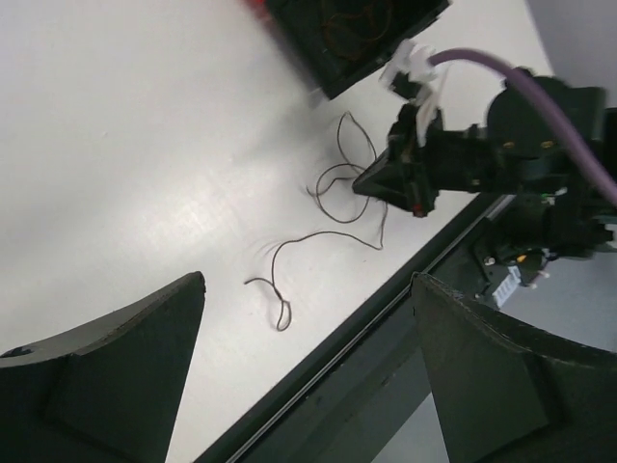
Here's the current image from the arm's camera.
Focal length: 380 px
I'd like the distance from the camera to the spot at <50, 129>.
Approximately 0.324 meters.
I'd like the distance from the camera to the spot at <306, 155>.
Approximately 0.434 meters.
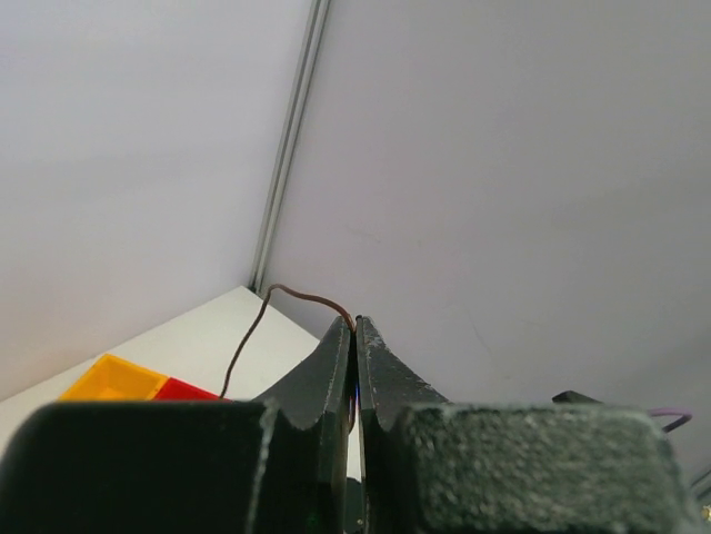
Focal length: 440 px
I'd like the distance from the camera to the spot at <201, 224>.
Approximately 0.890 meters.
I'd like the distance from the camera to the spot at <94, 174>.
Approximately 0.638 meters.
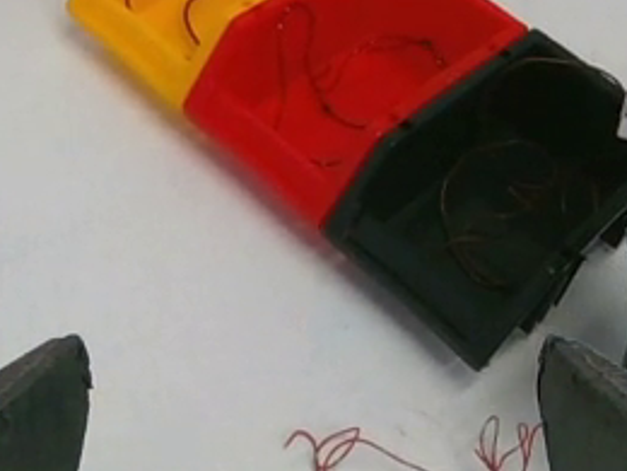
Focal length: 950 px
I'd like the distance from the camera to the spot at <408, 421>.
Approximately 0.501 meters.
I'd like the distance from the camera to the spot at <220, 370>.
Approximately 0.509 meters.
